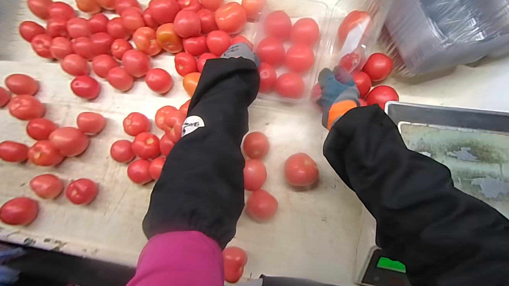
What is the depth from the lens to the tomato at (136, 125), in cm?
57.8
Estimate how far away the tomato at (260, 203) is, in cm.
50.1
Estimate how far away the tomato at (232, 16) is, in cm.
57.9
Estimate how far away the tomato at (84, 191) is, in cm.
56.4
